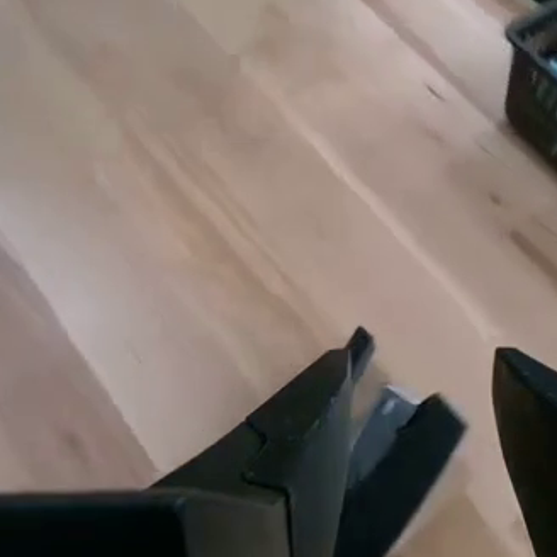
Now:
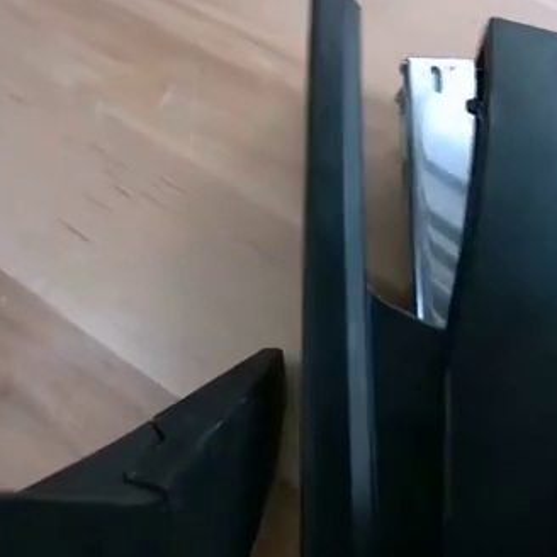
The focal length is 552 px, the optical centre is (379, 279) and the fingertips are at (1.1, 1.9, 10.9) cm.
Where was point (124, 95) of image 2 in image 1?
[185, 274]
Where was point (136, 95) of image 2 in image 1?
[192, 277]
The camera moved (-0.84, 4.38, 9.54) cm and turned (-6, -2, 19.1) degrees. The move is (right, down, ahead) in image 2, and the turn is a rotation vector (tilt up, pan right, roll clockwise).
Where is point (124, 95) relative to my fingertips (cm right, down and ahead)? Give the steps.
In image 1: (185, 274)
Lens distortion: small
With the camera's turn undone = (185, 274) rotated by (6, 2, -19.1) degrees = (205, 278)
Parallax in y = 278 - 95 = 183 px
Pixels from centre = 278 - 279 = -1 px
Depth = (focal length · move down - pixels from centre · move ahead) / parallax = (552 · 4.38 - (-1) · 9.54) / 183 = (2417.76 - (-9.54)) / 183 = 2427.3 / 183 = 13.3 cm
Right of the camera = (x - centre x) · depth / focal length = (124 - 379) · 13.3 / 552 = -6.1 cm
Down from the camera = (y - centre y) · depth / focal length = (95 - 279) · 13.3 / 552 = -4.4 cm
Offset = (right, down, depth) - fingertips = (-6.1, -4.4, 13.3) - (1.1, 1.9, 10.9) = (-7.2, -6.3, 2.4) cm
Between the fingers? no
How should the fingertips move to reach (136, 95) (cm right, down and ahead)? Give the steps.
In image 1: (192, 277)
Lens distortion: small
With the camera's turn undone = (192, 277) rotated by (6, 2, -19.1) degrees = (213, 278)
Parallax in y = 278 - 95 = 183 px
Pixels from centre = 278 - 279 = -1 px
Depth = (focal length · move down - pixels from centre · move ahead) / parallax = (552 · 4.38 - (-1) · 9.54) / 183 = (2417.76 - (-9.54)) / 183 = 2427.3 / 183 = 13.3 cm
Right of the camera = (x - centre x) · depth / focal length = (136 - 379) · 13.3 / 552 = -5.9 cm
Down from the camera = (y - centre y) · depth / focal length = (95 - 279) · 13.3 / 552 = -4.4 cm
Offset = (right, down, depth) - fingertips = (-5.9, -4.4, 13.3) - (1.1, 1.9, 10.9) = (-7.0, -6.3, 2.4) cm
Between the fingers? no
